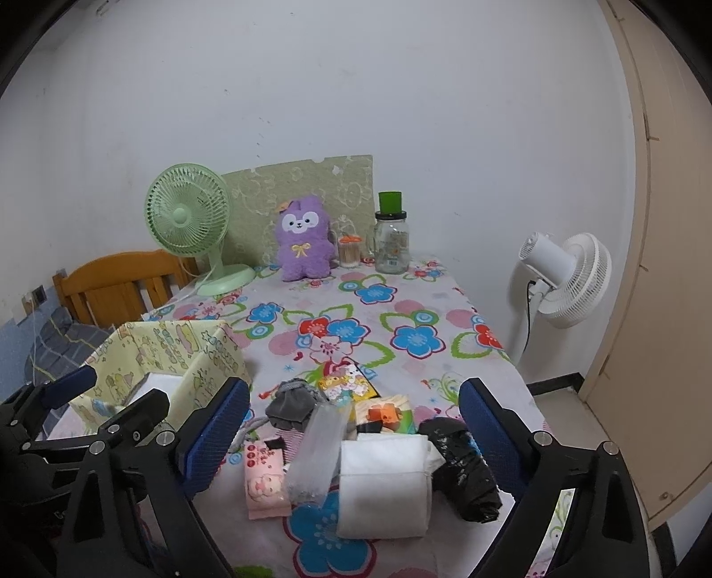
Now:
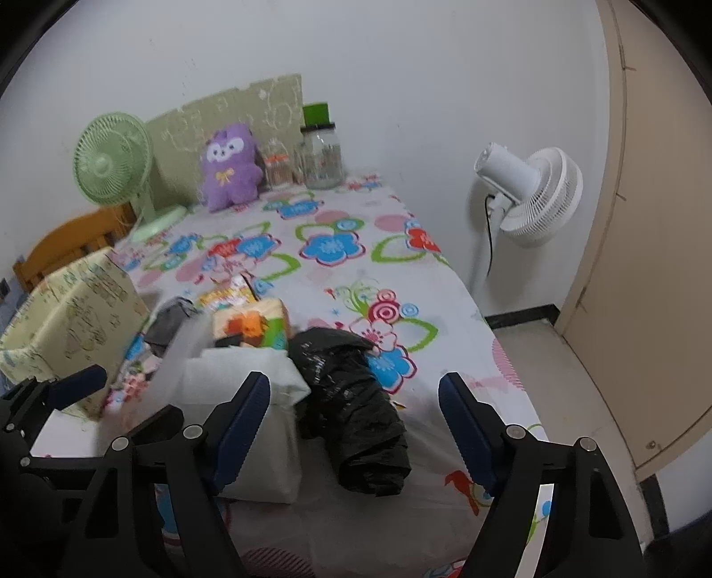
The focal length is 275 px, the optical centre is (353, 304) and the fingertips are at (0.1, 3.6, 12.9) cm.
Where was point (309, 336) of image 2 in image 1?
[435, 424]
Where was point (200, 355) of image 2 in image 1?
[355, 438]
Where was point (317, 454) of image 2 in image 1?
[438, 502]
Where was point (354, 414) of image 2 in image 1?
[470, 474]
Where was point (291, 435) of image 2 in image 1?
[429, 491]
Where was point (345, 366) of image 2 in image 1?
[460, 444]
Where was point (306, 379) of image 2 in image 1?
[442, 455]
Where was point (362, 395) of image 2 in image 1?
[472, 462]
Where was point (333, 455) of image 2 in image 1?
[459, 500]
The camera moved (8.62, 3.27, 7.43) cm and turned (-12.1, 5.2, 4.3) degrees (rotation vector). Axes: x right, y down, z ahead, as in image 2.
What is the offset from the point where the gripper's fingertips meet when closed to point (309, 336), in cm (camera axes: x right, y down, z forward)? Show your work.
Match in image 1: (435, 424)
Lens distortion: too large to triangulate
Estimated depth ≈ 16.9 cm
Right of the camera = (x − centre x) × depth / focal length = (309 − 353) × 16.9 / 275 = -2.7 cm
Down from the camera = (y − centre y) × depth / focal length = (336 − 304) × 16.9 / 275 = 2.0 cm
From the fingertips = (right, down, depth) − fingertips = (-2.7, 2.0, 16.9) − (0.1, 3.6, 12.9) = (-2.8, -1.6, 4.0) cm
Would closing now pinch that exact spot? no
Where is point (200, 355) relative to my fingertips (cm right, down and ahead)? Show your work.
Match in image 1: (355, 438)
Lens distortion: too large to triangulate
Estimated depth ≈ 16.4 cm
Right of the camera ≈ -10.4 cm
Down from the camera ≈ 3.5 cm
From the fingertips = (right, down, depth) − fingertips = (-10.4, 3.5, 16.4) − (0.1, 3.6, 12.9) = (-10.5, -0.1, 3.5) cm
Would closing now pinch that exact spot? no
